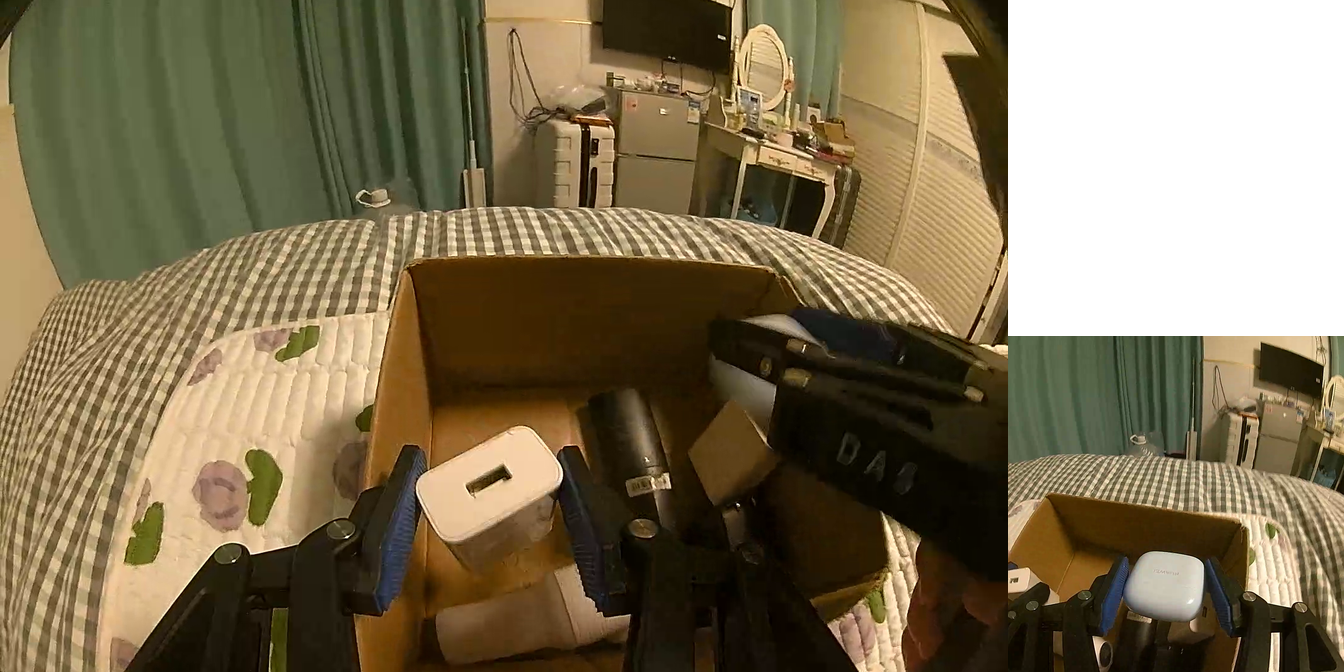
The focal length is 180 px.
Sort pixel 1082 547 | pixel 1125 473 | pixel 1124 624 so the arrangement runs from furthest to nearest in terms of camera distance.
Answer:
pixel 1125 473
pixel 1082 547
pixel 1124 624

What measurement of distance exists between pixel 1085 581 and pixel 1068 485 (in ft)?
0.79

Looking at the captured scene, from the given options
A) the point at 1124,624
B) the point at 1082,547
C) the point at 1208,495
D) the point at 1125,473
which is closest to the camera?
the point at 1124,624

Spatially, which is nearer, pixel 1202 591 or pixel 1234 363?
pixel 1202 591

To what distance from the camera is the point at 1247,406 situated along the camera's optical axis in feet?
4.40

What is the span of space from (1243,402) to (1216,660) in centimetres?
172.2

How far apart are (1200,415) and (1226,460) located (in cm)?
61.8

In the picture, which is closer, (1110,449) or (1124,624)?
(1124,624)

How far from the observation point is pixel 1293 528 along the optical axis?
0.868 feet

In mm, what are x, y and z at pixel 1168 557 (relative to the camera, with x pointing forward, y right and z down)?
(115, -5, 34)

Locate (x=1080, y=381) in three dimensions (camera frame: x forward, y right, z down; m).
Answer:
(1.114, -0.757, -1.013)

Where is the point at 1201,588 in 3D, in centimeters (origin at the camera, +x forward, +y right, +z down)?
(9.8, 1.5, 4.8)

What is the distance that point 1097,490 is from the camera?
35.6cm

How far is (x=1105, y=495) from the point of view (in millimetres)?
344

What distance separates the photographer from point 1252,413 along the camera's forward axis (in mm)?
1353

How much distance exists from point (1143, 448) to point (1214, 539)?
53.54 inches

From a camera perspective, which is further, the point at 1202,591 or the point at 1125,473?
the point at 1125,473

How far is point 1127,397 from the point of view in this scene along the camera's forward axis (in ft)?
5.84

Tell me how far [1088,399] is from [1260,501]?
1.60m

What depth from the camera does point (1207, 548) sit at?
197mm

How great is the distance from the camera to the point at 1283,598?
18.7cm

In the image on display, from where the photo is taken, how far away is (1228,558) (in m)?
0.17

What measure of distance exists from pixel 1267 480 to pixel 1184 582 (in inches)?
14.32
